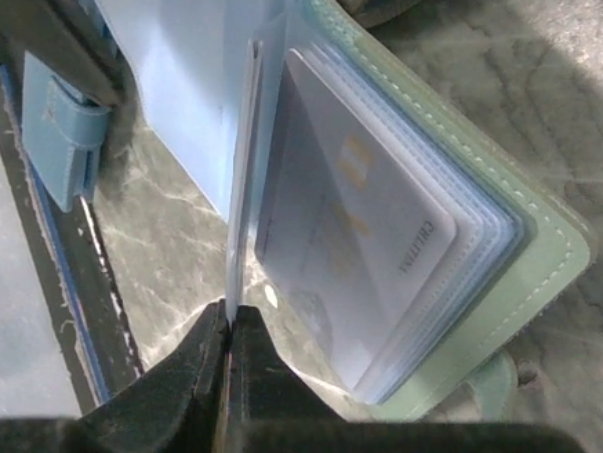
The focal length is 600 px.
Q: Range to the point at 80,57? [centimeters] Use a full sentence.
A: The estimated depth of the point at 80,57 from the camera is 14.0 centimeters.
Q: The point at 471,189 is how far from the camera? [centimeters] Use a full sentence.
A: Seen from the camera, the point at 471,189 lies at a depth of 10.8 centimeters.
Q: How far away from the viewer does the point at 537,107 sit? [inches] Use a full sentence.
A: From the viewpoint of this photo, the point at 537,107 is 5.1 inches away.
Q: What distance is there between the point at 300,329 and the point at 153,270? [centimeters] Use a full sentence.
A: The point at 300,329 and the point at 153,270 are 10.3 centimeters apart.
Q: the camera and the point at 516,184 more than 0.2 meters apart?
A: no
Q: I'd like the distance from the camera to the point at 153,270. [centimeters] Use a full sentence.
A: Seen from the camera, the point at 153,270 lies at a depth of 27.9 centimeters.
